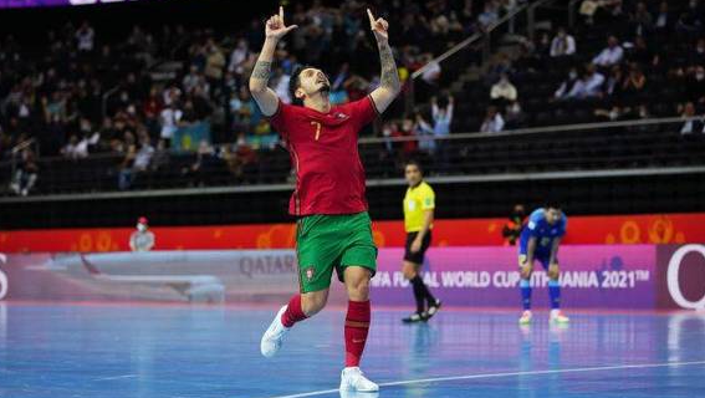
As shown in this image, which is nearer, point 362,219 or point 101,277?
point 362,219

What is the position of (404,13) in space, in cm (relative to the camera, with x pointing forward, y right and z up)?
(3215, 133, 474)

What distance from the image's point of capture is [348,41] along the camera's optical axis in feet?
105

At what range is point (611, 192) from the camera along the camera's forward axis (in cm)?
2510

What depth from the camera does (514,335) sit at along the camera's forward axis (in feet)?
50.5

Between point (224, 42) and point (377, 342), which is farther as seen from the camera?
point (224, 42)

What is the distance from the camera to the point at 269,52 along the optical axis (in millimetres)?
9007

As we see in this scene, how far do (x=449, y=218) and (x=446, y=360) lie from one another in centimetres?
1580

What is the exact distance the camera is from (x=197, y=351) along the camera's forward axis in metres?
12.8

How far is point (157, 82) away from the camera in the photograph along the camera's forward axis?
119 ft

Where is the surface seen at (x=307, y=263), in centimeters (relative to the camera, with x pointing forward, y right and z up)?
(917, -33, -47)

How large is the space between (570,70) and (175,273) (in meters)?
9.66

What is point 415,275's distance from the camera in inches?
727

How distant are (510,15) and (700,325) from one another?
14.5 m

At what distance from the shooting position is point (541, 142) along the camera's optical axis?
82.8ft

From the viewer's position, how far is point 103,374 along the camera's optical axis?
33.3 feet

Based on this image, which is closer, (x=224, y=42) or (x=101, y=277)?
(x=101, y=277)

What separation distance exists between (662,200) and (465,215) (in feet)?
14.6

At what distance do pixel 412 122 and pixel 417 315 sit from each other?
33.3 feet

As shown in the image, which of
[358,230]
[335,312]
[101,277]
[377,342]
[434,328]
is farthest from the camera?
[101,277]

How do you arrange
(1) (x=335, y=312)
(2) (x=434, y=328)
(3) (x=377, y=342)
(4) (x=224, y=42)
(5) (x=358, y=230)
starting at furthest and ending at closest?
1. (4) (x=224, y=42)
2. (1) (x=335, y=312)
3. (2) (x=434, y=328)
4. (3) (x=377, y=342)
5. (5) (x=358, y=230)

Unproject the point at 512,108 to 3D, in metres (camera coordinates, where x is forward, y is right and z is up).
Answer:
(26.89, 3.42, 1.92)

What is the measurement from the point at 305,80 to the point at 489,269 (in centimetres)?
1511
